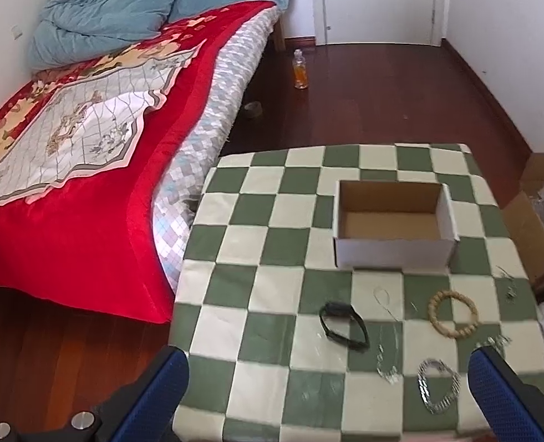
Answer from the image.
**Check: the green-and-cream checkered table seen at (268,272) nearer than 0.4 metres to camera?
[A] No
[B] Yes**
[A] No

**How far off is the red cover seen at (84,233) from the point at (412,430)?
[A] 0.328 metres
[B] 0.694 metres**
[B] 0.694 metres

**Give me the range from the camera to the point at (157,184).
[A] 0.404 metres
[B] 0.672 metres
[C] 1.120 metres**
[B] 0.672 metres

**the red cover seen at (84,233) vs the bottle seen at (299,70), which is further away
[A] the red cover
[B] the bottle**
[B] the bottle

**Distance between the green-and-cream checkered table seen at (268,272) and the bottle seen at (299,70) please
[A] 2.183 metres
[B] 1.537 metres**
[B] 1.537 metres

